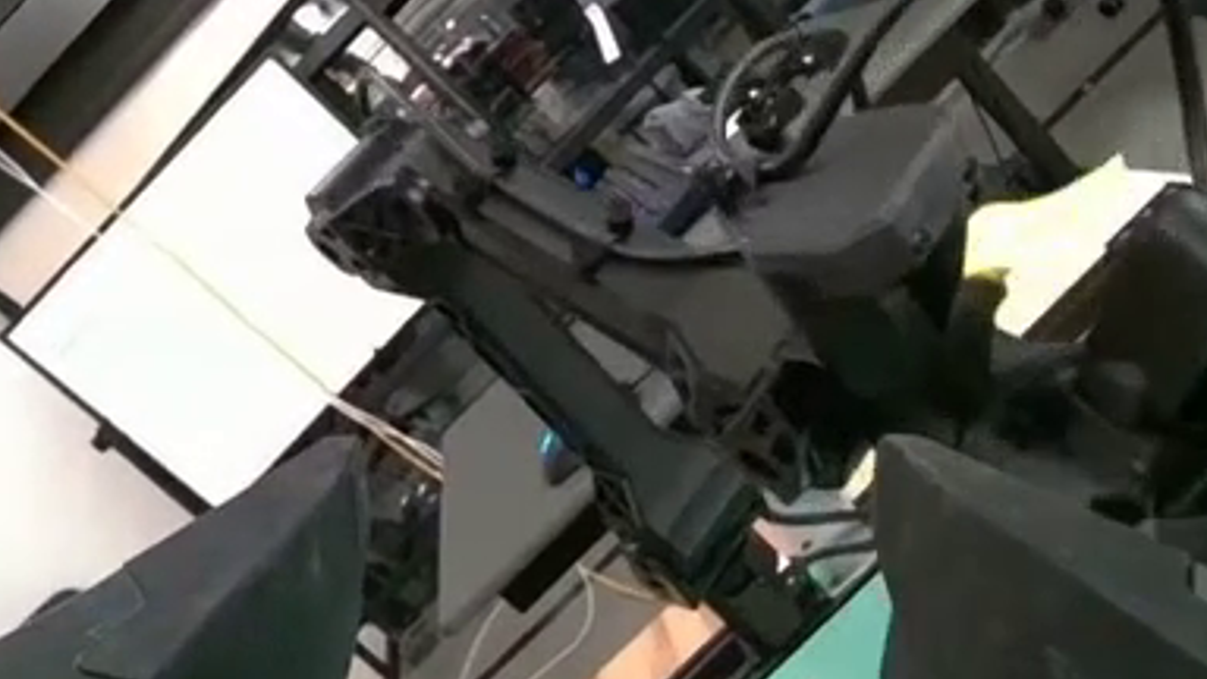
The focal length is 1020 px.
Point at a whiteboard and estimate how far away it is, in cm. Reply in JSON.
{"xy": [130, 334], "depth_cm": 315.9}
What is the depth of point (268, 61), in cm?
315.6
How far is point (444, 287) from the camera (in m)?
0.52
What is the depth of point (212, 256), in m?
3.15
